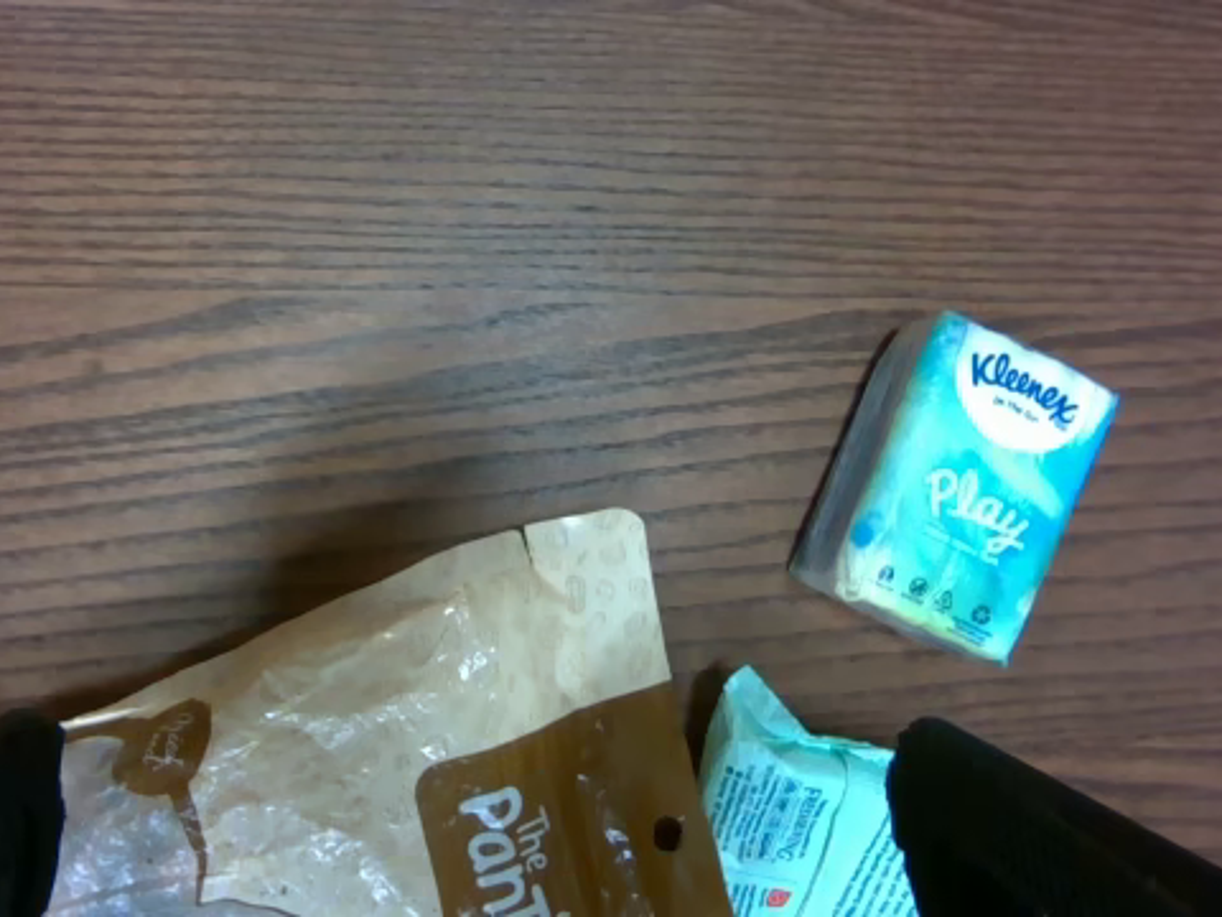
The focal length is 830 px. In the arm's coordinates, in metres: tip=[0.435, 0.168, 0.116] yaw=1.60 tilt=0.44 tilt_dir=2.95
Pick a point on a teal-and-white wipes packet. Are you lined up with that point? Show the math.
Teal-and-white wipes packet: at (981, 421)
Going straight down, the gripper lands at: (458, 614)
Error right in the picture ~ 0.125 m
Error up in the picture ~ 0.043 m
Picture right, in the arm's axes = (cos(yaw), sin(yaw)) = (cos(1.60), sin(1.60)) = (-0.029, 1.000)
Picture up, in the arm's axes = (-sin(yaw), cos(yaw)) = (-1.000, -0.029)
Move = error right * picture right + error up * picture up = 0.125 * (-0.029, 1.000) + 0.043 * (-1.000, -0.029) = (-0.047, 0.124) m
New position = tip + move = (0.435, 0.168) + (-0.047, 0.124) = (0.388, 0.292) m
Length of the move = sqrt((-0.047)**2 + 0.124**2) = 0.133 m
Lined up (within 0.02 m)? 0.133 >= 0.02, so no
